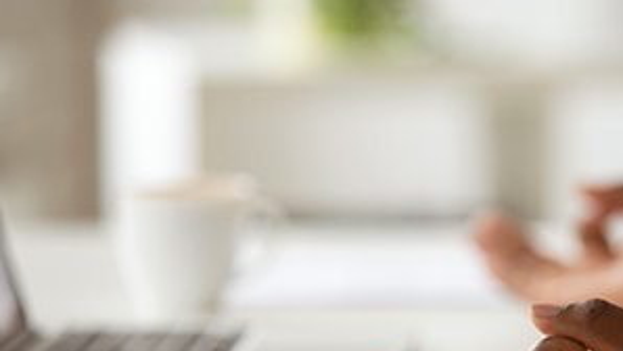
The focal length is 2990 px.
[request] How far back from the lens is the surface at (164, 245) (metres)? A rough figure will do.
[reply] 1.88
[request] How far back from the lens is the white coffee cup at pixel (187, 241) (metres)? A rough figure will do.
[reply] 1.89
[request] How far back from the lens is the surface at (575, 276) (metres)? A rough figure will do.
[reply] 2.05
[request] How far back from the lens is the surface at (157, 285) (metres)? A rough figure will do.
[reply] 1.90
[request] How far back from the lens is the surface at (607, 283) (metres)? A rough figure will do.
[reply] 2.04
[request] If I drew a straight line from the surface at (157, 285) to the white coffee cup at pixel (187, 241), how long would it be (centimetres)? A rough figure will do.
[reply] 4
